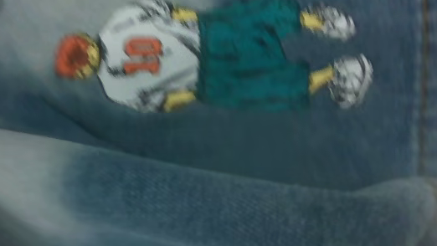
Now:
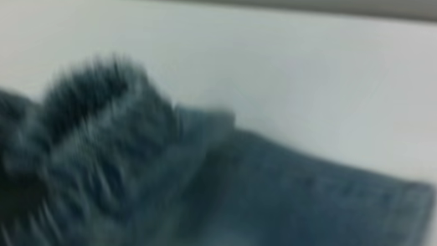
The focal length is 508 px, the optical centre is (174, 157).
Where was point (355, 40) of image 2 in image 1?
out of view
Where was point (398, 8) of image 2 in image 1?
out of view
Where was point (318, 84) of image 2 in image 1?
out of view
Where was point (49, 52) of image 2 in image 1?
out of view
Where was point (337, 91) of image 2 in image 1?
out of view
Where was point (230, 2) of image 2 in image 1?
out of view
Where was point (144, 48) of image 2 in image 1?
out of view
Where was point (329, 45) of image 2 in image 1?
out of view
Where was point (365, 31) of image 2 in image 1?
out of view
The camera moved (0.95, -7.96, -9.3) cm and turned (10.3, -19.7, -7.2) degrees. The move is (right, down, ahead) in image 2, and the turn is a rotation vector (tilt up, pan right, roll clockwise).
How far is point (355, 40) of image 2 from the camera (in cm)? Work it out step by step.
Match in image 1: out of view, so can't triangulate
Estimated depth ≈ 40.7 cm
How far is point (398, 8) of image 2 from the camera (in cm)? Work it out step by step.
Match in image 1: out of view, so can't triangulate
Estimated depth ≈ 45.2 cm
